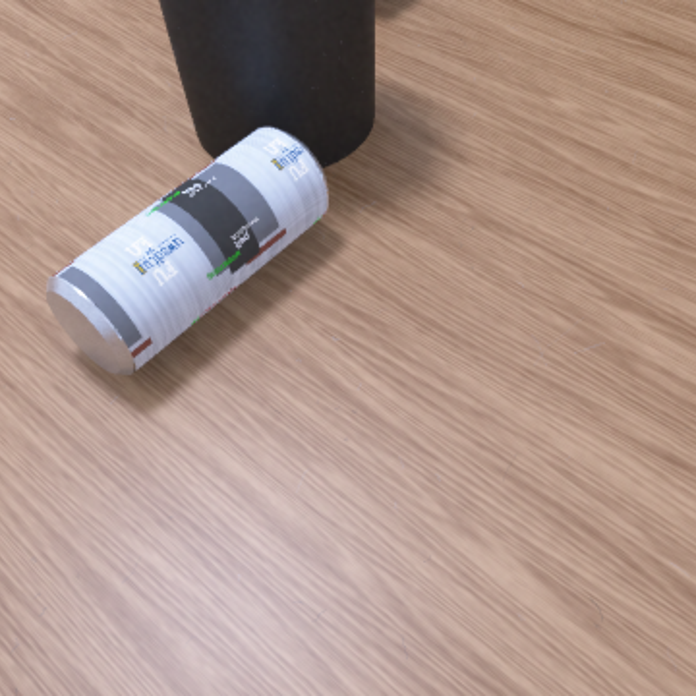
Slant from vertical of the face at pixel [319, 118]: 2°
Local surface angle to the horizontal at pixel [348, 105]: 88°
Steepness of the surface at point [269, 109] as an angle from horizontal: 88°
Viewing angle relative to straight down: 38°
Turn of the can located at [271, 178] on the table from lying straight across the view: 50°
